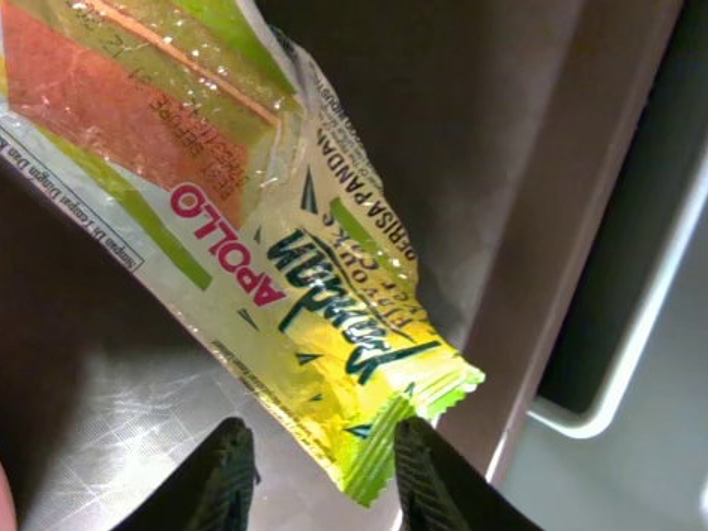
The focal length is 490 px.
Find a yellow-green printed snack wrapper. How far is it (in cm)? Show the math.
Location: (156, 110)
Endpoints: (107, 248), (295, 47)
Size in the image = √((295 - 107)² + (248 - 47)²) = 275 px
Physical size ≈ 4.8 cm
Depth = focal length · physical size / size in the image = 490 · 4.8 / 275 = 8.6 cm
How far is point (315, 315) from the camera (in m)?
0.108
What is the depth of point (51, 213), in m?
0.095
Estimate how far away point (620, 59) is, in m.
0.116
